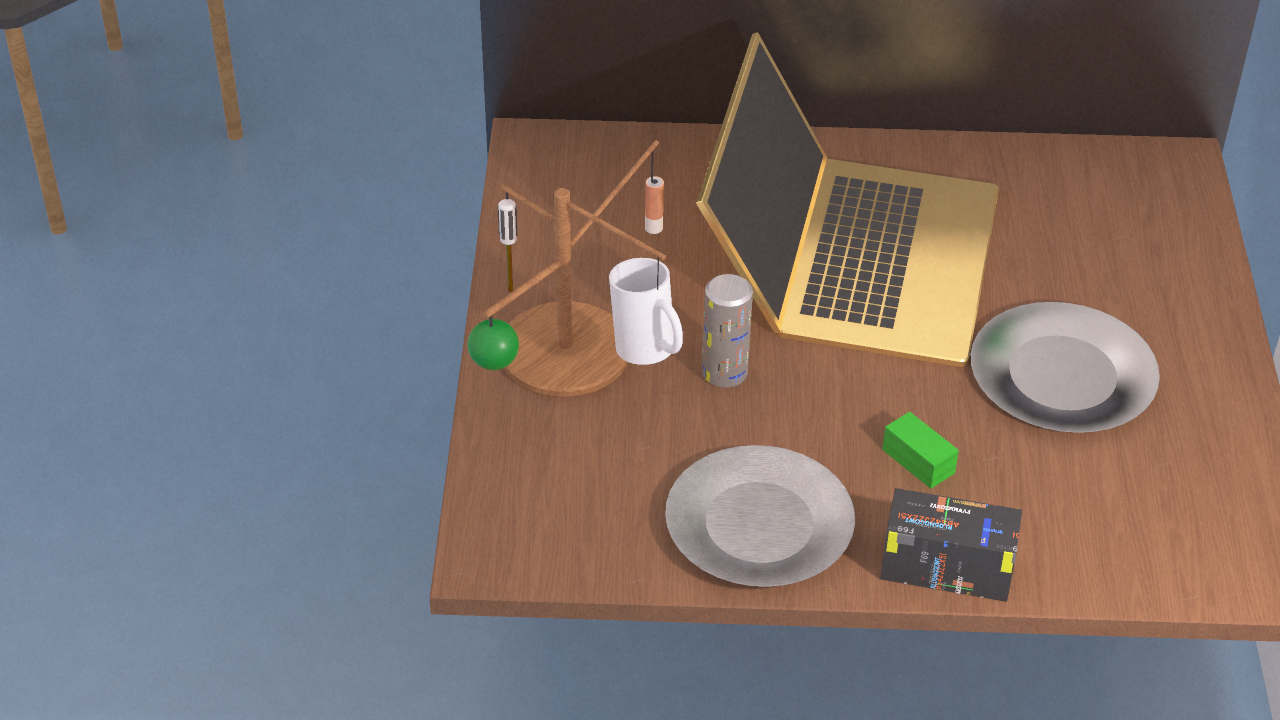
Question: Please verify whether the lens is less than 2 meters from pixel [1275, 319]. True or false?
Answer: false

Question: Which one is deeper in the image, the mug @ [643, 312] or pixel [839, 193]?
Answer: pixel [839, 193]

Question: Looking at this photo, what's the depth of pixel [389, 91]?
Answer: 4.11 meters

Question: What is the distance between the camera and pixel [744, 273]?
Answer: 2.51 meters

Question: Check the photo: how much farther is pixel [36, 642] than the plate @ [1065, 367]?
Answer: 0.63 meters

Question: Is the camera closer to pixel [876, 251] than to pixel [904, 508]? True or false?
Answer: false

